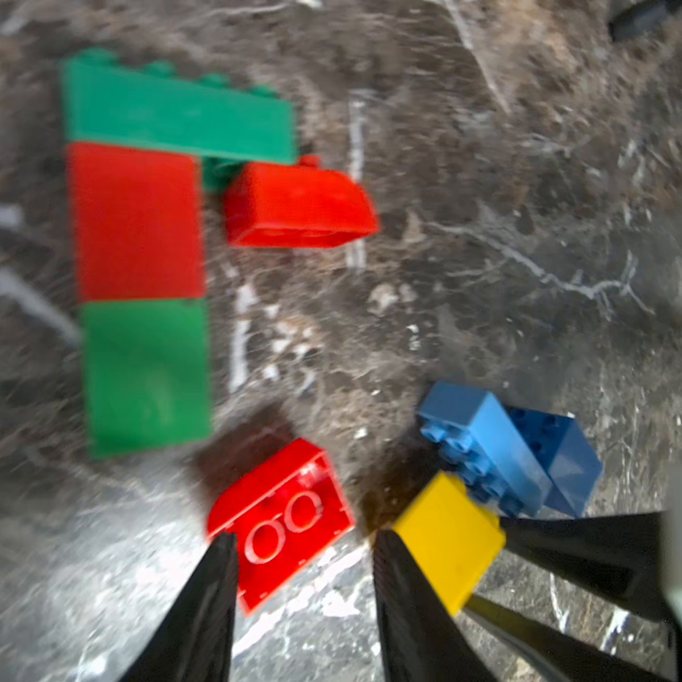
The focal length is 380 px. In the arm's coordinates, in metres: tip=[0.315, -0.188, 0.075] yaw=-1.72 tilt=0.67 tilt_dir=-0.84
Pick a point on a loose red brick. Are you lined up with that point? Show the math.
Loose red brick: pixel (283, 526)
Spot straight below the gripper: (246, 490)
Offset right in the picture ≈ 0.013 m
Offset up in the picture ≈ -0.014 m
Picture right, in the arm's axes = (cos(yaw), sin(yaw)) = (cos(-1.72), sin(-1.72)) = (-0.149, -0.989)
Picture up, in the arm's axes = (-sin(yaw), cos(yaw)) = (0.989, -0.149)
Move = offset right × picture right + offset up × picture up = 0.013 × (-0.149, -0.989) + (-0.014) × (0.989, -0.149) = (-0.016, -0.011) m
Goal = tip + move = (0.315, -0.188) + (-0.016, -0.011) = (0.299, -0.199) m
Distance to move = √((-0.016)² + (-0.011)²) = 0.019 m
Lined up (within 0.02 m)? 0.019 < 0.02, so yes
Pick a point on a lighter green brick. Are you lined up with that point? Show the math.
Lighter green brick: pixel (149, 375)
Spot straight below the gripper: (246, 490)
Offset right in the picture ≈ -0.033 m
Offset up in the picture ≈ 0.039 m
Picture right, in the arm's axes = (cos(yaw), sin(yaw)) = (cos(-1.72), sin(-1.72)) = (-0.149, -0.989)
Picture up, in the arm's axes = (-sin(yaw), cos(yaw)) = (0.989, -0.149)
Move = offset right × picture right + offset up × picture up = -0.033 × (-0.149, -0.989) + 0.039 × (0.989, -0.149) = (0.043, 0.027) m
Goal = tip + move = (0.315, -0.188) + (0.043, 0.027) = (0.358, -0.161) m
Distance to move = √(0.043² + 0.027²) = 0.051 m
Lined up (within 0.02 m)? 0.051 ≥ 0.02, so no
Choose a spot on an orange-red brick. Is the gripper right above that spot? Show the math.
Orange-red brick: pixel (298, 203)
Spot straight below the gripper: (246, 490)
Offset right in the picture ≈ 0.012 m
Offset up in the picture ≈ 0.090 m
Picture right, in the arm's axes = (cos(yaw), sin(yaw)) = (cos(-1.72), sin(-1.72)) = (-0.149, -0.989)
Picture up, in the arm's axes = (-sin(yaw), cos(yaw)) = (0.989, -0.149)
Move = offset right × picture right + offset up × picture up = 0.012 × (-0.149, -0.989) + 0.090 × (0.989, -0.149) = (0.087, -0.025) m
Goal = tip + move = (0.315, -0.188) + (0.087, -0.025) = (0.402, -0.213) m
Distance to move = √(0.087² + (-0.025)²) = 0.091 m
Lined up (within 0.02 m)? 0.091 ≥ 0.02, so no
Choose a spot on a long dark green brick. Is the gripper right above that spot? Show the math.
Long dark green brick: pixel (177, 114)
Spot straight below the gripper: (246, 490)
Offset right in the picture ≈ -0.026 m
Offset up in the picture ≈ 0.107 m
Picture right, in the arm's axes = (cos(yaw), sin(yaw)) = (cos(-1.72), sin(-1.72)) = (-0.149, -0.989)
Picture up, in the arm's axes = (-sin(yaw), cos(yaw)) = (0.989, -0.149)
Move = offset right × picture right + offset up × picture up = -0.026 × (-0.149, -0.989) + 0.107 × (0.989, -0.149) = (0.110, 0.010) m
Goal = tip + move = (0.315, -0.188) + (0.110, 0.010) = (0.425, -0.178) m
Distance to move = √(0.110² + 0.010²) = 0.110 m
Lined up (within 0.02 m)? 0.110 ≥ 0.02, so no
